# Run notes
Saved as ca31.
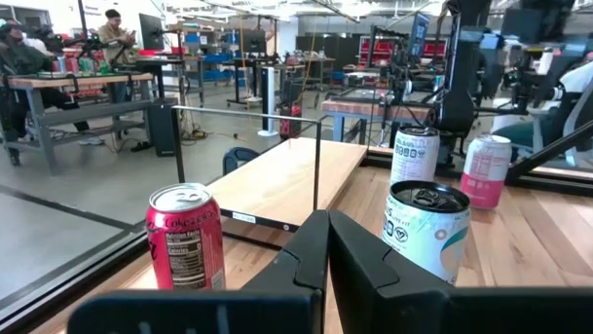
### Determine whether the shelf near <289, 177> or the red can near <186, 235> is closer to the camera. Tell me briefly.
Should be the red can.

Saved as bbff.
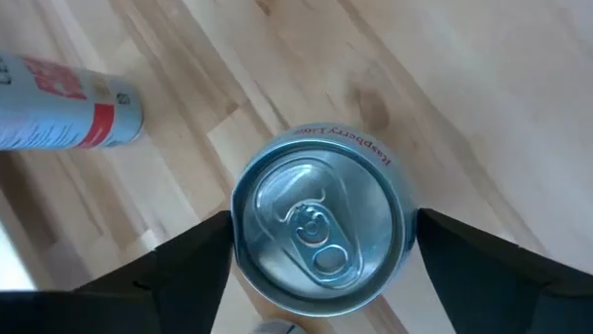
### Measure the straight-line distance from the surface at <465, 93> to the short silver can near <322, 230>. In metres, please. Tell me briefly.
Straight line: 0.15 metres.

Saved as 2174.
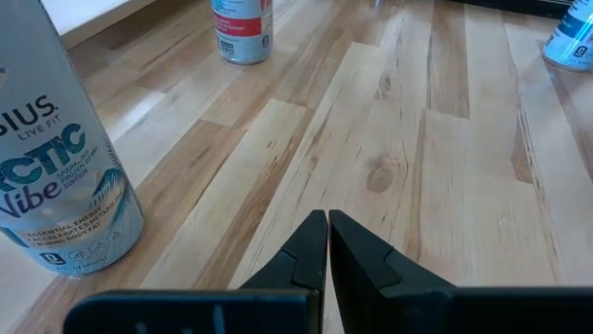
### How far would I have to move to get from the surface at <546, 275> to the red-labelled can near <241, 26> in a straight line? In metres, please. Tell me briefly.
Around 0.30 metres, point to point.

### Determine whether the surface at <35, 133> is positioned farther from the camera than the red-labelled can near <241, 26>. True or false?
false

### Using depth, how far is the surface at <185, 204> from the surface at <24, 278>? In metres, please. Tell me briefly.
I'd say 0.09 metres.

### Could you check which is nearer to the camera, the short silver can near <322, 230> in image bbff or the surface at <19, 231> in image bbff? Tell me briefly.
The short silver can near <322, 230> in image bbff is nearer the lens.

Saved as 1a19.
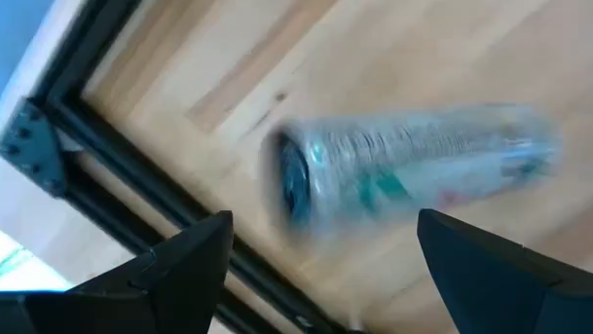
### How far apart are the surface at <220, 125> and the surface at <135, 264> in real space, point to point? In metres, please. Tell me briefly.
Best guess: 0.18 metres.

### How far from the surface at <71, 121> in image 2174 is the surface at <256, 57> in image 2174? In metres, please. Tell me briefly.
Roughly 0.22 metres in a straight line.

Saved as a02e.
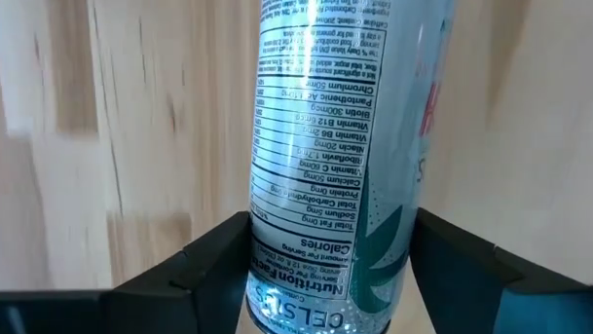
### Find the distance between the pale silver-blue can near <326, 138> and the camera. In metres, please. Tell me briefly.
The camera is 0.08 metres from the pale silver-blue can near <326, 138>.

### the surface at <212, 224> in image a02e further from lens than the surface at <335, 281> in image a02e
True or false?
true

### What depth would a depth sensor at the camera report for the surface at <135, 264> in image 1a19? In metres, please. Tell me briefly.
0.07 metres or so.

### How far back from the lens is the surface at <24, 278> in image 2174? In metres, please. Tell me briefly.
It's about 0.17 metres away.

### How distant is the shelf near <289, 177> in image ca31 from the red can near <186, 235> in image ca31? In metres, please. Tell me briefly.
That's roughly 0.30 metres.

